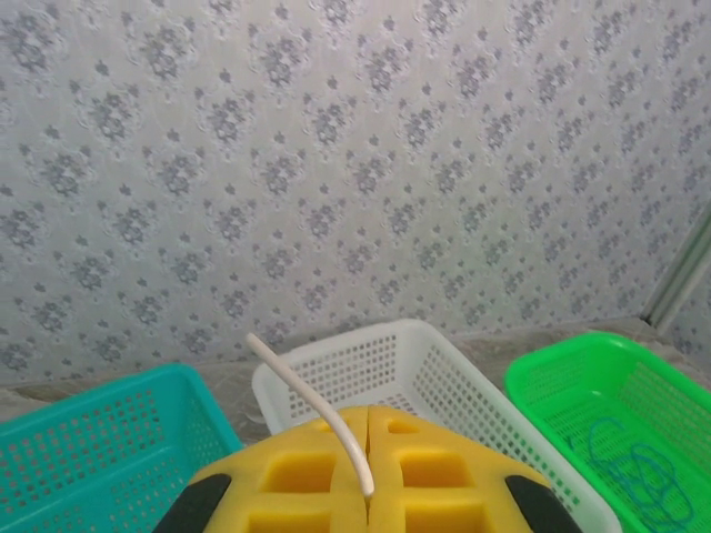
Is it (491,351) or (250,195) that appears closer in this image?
(250,195)

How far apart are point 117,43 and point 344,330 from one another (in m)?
0.481

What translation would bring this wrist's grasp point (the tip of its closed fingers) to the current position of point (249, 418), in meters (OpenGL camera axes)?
(-0.151, -0.168, -0.490)

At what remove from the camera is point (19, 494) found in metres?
0.439

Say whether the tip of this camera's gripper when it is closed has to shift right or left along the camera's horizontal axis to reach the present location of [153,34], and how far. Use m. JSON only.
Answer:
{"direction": "left", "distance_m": 0.203}

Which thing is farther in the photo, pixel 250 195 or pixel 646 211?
pixel 646 211

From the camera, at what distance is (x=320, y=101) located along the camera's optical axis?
49.8 cm

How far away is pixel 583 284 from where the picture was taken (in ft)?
2.662

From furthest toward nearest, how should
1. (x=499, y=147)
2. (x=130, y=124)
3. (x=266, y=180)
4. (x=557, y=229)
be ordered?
(x=557, y=229) > (x=499, y=147) > (x=266, y=180) > (x=130, y=124)

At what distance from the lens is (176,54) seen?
0.435m

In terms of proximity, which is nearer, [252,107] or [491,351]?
[252,107]

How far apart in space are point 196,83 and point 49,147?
0.546 ft

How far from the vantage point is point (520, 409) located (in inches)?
20.69

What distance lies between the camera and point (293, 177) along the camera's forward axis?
1.774ft

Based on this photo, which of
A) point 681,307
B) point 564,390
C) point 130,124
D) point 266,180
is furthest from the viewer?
point 681,307

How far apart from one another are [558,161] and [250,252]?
461 mm

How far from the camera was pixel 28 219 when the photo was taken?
0.484m

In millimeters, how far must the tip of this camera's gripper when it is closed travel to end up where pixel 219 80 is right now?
459

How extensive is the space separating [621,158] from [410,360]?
0.449 metres

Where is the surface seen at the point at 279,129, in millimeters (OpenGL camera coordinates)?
(-94, 159, -503)

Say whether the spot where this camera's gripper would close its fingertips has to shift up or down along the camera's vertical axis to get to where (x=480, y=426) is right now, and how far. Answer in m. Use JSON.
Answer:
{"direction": "down", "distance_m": 0.164}

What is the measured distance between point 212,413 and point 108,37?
38.8 cm

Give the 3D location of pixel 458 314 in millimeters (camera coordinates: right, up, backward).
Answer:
(170, -83, -762)

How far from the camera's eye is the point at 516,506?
0.182ft

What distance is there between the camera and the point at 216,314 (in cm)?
62.5

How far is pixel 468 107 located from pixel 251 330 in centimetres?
43.7

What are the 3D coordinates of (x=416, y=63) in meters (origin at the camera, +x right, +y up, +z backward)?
(0.064, 0.236, -0.504)
